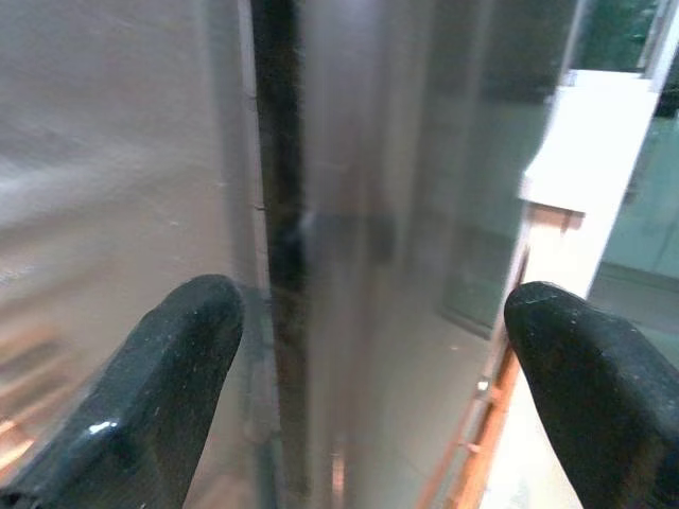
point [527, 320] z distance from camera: 3.5 in.
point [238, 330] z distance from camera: 3.7 in.
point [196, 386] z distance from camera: 2.8 in.
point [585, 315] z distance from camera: 2.9 in.
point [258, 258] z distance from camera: 4.5 in.
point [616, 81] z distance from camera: 32.8 in.
